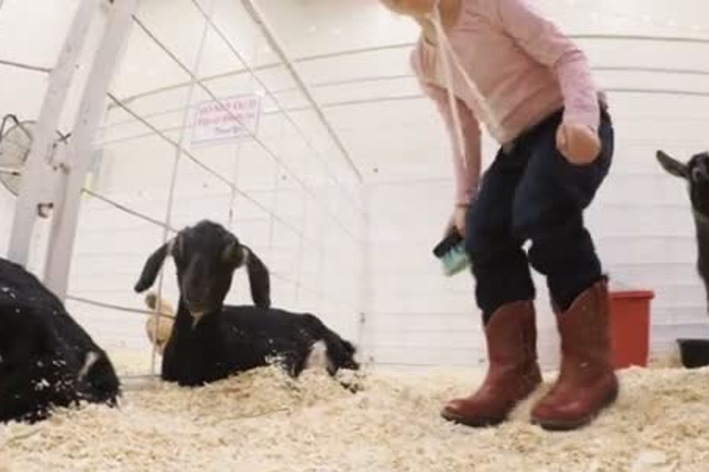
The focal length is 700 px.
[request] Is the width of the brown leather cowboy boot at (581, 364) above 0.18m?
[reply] nope
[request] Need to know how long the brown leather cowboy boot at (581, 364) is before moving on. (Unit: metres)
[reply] about 0.232m
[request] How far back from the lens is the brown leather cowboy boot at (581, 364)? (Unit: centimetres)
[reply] about 107.1cm
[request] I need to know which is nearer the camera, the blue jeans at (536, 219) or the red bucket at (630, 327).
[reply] the blue jeans
